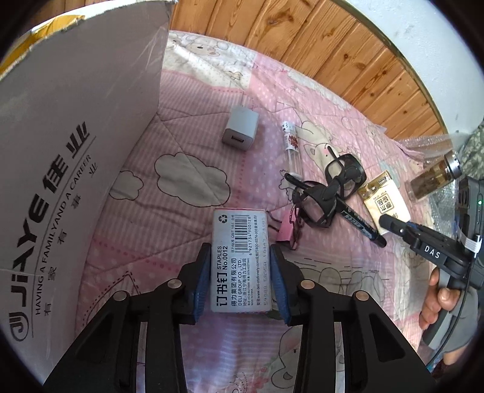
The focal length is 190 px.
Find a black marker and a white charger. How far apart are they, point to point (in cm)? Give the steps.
Black marker: pixel (360, 224), depth ≈ 19.0 cm
White charger: pixel (240, 130), depth ≈ 16.8 cm
Difference across the image ≈ 17.2 cm
Depth difference = 19.0 - 16.8 = 2.2 cm
Straight-line distance = √(difference across the image² + depth difference²) = √(17.2² + 2.2²) = 17.3 cm
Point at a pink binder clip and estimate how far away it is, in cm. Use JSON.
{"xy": [286, 230], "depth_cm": 15.3}
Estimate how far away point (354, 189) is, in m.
0.215
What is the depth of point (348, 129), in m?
0.308
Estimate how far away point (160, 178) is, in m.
0.141
